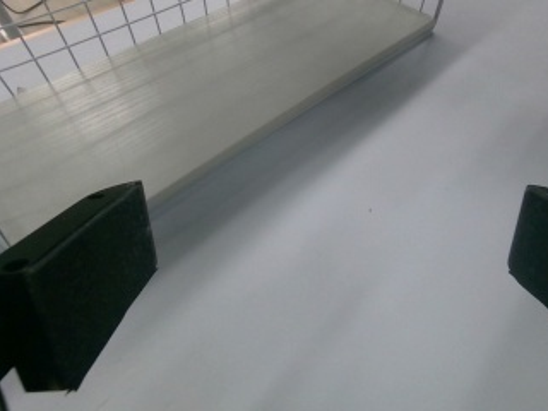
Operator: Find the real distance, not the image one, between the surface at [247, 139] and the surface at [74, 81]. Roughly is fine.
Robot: 15 centimetres
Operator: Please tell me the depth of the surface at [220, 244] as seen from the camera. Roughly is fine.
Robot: 23 centimetres
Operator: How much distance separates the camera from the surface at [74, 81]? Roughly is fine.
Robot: 30 centimetres
